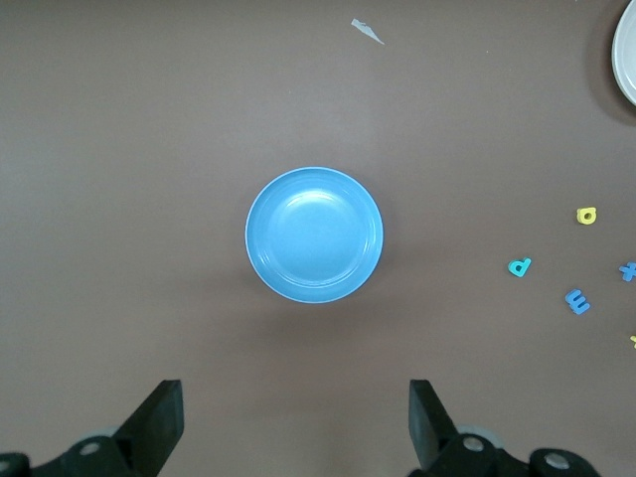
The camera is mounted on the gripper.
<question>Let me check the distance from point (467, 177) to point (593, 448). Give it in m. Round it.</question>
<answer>0.50</answer>
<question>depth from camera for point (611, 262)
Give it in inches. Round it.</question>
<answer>23</answer>
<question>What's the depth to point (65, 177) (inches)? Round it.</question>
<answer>22</answer>
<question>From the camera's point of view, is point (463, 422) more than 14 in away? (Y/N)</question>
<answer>Y</answer>
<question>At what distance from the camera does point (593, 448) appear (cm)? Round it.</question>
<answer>64</answer>
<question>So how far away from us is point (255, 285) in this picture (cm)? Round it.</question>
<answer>58</answer>
